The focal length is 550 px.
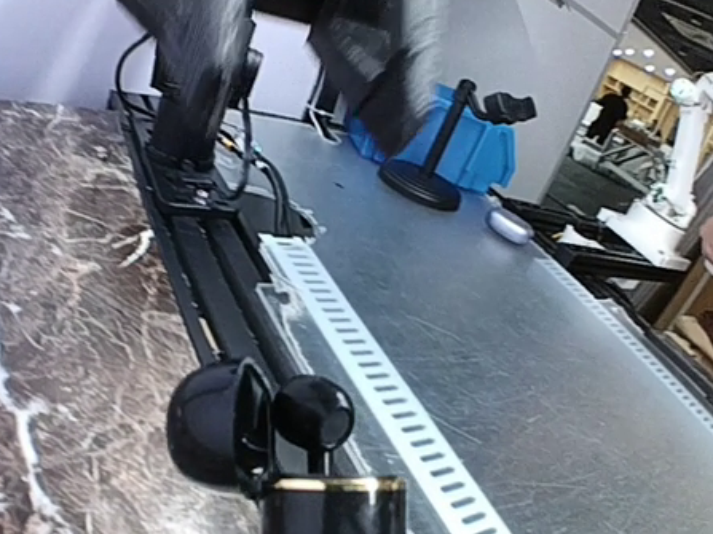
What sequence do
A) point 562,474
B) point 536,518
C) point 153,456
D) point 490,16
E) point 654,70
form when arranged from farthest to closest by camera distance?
point 654,70, point 490,16, point 562,474, point 536,518, point 153,456

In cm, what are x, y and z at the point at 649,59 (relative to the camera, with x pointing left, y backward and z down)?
(-281.3, -447.3, -198.0)

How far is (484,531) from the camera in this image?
25.9cm

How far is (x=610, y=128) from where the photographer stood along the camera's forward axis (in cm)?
470.1

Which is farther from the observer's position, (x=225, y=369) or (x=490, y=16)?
(x=490, y=16)

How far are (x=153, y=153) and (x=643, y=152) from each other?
17.155 feet

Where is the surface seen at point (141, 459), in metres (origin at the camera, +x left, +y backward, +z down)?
(0.096, -0.221, 0.086)

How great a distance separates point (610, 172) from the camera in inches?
187.85

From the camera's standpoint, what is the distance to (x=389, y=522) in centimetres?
7.0

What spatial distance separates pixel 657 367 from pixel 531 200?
945mm

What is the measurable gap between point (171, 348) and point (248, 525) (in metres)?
0.116

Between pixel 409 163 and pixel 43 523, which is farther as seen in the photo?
pixel 409 163

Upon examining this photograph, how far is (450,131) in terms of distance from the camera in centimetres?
65.3

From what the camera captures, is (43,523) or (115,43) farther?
(115,43)

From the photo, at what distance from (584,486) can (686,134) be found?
68.8 centimetres

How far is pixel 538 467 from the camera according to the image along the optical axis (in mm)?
318

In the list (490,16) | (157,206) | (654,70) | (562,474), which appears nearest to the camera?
(562,474)

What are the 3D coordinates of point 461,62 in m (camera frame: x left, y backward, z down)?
(-0.218, -1.057, -0.417)

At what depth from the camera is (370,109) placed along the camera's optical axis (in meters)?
0.107

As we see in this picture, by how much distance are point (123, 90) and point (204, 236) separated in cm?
34.8

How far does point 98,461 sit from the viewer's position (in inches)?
8.30

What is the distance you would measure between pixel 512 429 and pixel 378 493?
0.991ft

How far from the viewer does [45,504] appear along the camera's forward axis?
0.181 metres
